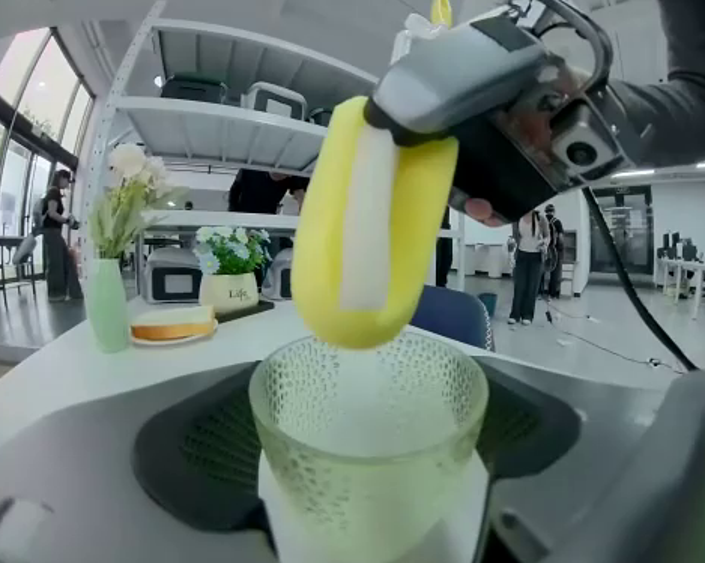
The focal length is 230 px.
How much distance separates the camera from point (466, 74) in metres? Format: JSON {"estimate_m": 0.057}
How much distance separates the camera from point (453, 59) in metres? Format: JSON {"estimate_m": 0.057}
How much distance separates the camera from point (451, 93) in metres? Format: JSON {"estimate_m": 0.061}
How much distance separates the camera from point (354, 377) in metres? Format: JSON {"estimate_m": 0.103}
How much distance separates the camera from point (426, 249) in metres? Format: JSON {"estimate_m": 0.084}
How much distance separates the camera from point (236, 332) in metres? Format: JSON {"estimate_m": 0.369}
What is the direct line distance between point (354, 377) and point (426, 249) in metres? Format: JSON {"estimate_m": 0.066}
